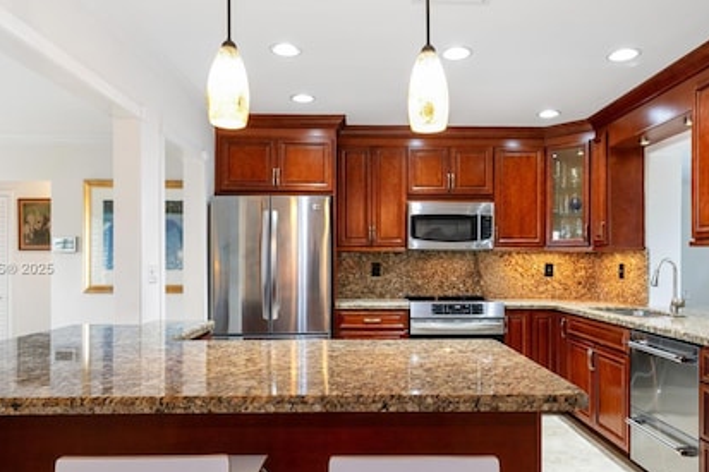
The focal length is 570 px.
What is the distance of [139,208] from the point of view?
2882 millimetres

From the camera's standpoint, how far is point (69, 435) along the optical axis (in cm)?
157

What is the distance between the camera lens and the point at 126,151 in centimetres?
289

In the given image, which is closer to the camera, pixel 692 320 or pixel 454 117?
pixel 692 320

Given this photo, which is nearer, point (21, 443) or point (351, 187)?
point (21, 443)

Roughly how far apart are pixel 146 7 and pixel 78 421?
5.71 ft

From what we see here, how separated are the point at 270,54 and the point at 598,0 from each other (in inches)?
61.8

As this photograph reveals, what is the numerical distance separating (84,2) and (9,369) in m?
1.51

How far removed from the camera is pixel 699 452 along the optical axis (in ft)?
7.97

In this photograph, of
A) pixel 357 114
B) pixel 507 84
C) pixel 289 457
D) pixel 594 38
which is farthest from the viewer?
pixel 357 114

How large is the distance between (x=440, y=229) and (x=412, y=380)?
3086 millimetres

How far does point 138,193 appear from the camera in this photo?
2877mm

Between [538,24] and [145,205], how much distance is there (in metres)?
2.08

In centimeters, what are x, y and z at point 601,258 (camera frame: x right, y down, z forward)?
(207, 19, 463)

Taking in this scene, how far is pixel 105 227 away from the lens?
205 inches

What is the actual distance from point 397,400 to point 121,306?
2.03 meters

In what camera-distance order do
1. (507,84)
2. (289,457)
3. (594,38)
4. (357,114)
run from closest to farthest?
(289,457) < (594,38) < (507,84) < (357,114)

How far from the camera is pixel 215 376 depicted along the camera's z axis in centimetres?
149

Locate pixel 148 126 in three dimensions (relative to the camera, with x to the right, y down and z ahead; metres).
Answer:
(-1.05, -0.56, 3.00)

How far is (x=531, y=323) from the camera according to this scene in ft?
13.7

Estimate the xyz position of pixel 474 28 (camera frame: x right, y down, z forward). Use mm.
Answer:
(554, -947, 2627)

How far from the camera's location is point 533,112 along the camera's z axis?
4.08 m

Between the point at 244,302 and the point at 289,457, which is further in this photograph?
the point at 244,302
